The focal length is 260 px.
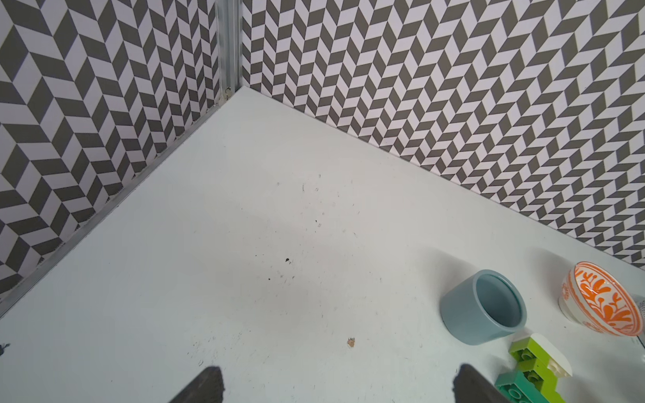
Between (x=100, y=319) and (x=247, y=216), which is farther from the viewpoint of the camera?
(x=247, y=216)

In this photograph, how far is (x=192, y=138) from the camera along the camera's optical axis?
0.45 m

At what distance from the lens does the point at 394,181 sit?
1.721 ft

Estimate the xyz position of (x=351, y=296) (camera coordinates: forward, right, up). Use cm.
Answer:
(34.6, 4.1, -12.3)

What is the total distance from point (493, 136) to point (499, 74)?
0.11 meters

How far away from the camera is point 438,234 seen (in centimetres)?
46.7

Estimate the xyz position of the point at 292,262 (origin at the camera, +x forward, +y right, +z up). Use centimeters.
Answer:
(35.5, -4.0, -8.1)

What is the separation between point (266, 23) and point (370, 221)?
385 millimetres

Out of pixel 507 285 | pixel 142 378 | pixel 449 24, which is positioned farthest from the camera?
pixel 449 24

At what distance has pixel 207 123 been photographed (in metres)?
0.48

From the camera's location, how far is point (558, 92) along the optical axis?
43.8 centimetres

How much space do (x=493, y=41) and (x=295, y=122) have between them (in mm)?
355

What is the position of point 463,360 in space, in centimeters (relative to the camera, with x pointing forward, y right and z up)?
(33.1, 18.8, -19.9)

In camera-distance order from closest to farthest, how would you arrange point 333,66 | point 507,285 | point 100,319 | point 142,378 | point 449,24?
point 142,378
point 100,319
point 507,285
point 449,24
point 333,66

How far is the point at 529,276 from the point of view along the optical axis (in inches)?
18.25

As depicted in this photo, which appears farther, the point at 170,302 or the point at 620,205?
the point at 620,205

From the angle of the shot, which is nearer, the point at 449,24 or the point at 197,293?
the point at 197,293

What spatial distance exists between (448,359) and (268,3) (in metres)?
0.59

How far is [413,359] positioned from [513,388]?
0.408 ft

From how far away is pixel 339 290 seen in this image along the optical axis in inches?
13.65

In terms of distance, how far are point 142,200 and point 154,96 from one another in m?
0.15

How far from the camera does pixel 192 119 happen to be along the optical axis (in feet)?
1.65

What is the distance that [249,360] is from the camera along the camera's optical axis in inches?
10.64
